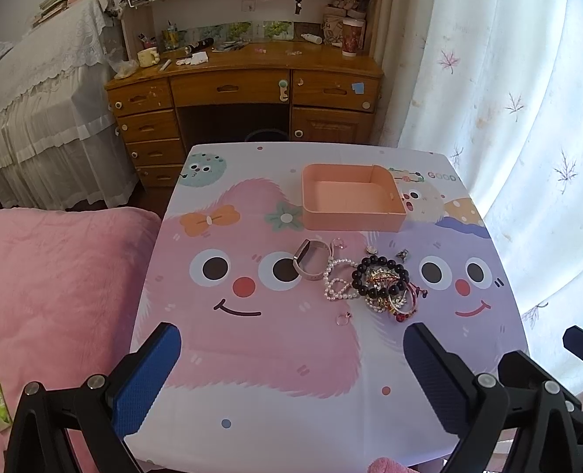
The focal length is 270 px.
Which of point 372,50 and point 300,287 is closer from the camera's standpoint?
point 300,287

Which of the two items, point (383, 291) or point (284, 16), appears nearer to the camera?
point (383, 291)

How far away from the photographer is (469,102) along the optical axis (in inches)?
19.54

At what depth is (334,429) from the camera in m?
0.277

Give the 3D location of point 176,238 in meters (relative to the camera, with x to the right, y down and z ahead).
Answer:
(-0.206, 0.003, 0.452)

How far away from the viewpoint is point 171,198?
1.677ft

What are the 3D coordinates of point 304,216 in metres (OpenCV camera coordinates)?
(0.021, -0.034, 0.448)

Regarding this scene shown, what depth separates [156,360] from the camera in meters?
0.086

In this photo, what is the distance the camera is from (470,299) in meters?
0.385

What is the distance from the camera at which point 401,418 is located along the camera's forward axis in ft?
0.920

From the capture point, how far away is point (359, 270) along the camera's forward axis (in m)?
0.405

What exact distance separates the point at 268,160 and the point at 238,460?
0.565 m

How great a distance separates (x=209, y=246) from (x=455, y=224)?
486 mm

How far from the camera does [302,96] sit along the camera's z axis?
957 mm

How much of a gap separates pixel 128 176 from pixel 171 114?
1.753 ft

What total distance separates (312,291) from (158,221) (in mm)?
582

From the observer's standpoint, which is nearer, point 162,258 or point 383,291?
point 383,291

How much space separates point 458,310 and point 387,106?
80.6cm

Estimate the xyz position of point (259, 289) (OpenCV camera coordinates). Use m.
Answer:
(-0.049, 0.079, 0.399)

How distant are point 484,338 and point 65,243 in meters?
1.028

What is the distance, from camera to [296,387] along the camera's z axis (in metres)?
0.312

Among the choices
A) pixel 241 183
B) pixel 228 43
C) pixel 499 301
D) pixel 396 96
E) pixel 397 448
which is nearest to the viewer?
pixel 397 448

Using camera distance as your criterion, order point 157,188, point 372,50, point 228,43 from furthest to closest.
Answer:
point 157,188
point 228,43
point 372,50
